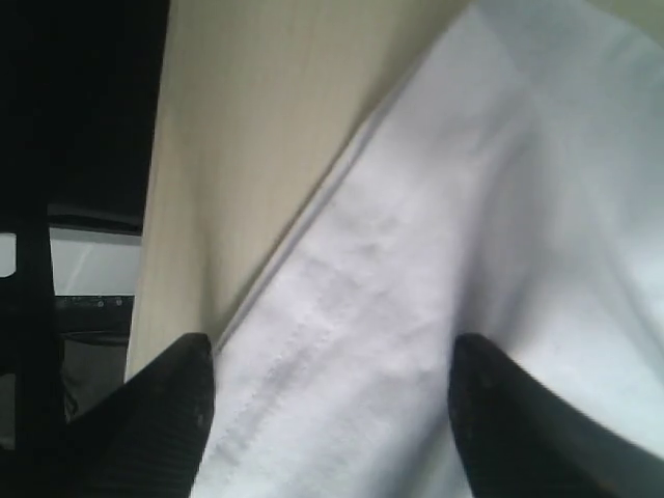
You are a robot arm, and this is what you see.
Estimate depth: the spot at (196, 411). Use centimeters. Reply in plain English.
It's about 10.5 cm away.
Is the spot at (446, 374) less than 5.3 cm from the camera? Yes or no?
no
The spot at (451, 343) and the spot at (163, 474): which of them is farther from the lens? Reply in plain English.
The spot at (451, 343) is farther.
Give the depth of the spot at (204, 270) relative to the camera. Use centimeters. Reply in plain English.
Approximately 12.8 cm.
Between the spot at (175, 471) and the spot at (244, 127), which is further from where the shot was taken? Reply in plain English.
The spot at (244, 127) is the farther one.
